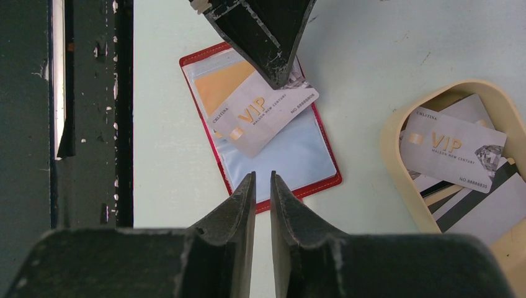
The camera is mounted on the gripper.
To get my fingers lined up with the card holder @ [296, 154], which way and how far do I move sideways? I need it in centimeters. 3.1 centimeters right
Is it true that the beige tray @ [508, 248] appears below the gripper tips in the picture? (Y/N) Y
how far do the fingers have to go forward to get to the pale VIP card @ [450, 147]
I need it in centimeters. 6.1 centimeters
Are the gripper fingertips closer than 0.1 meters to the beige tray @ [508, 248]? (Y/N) N
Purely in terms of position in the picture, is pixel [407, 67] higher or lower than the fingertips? higher
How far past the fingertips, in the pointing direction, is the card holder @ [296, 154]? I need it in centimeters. 7.1 centimeters
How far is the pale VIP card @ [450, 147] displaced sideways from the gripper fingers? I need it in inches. 6.2 inches right
